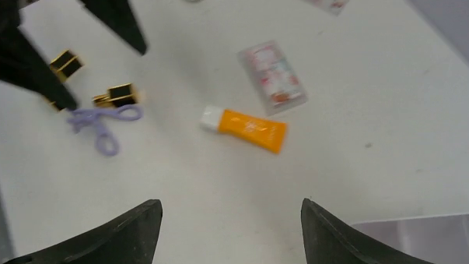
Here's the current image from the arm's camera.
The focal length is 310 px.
Measured from the camera, the orange-and-white tube near x=245, y=128 is forty-one centimetres away.
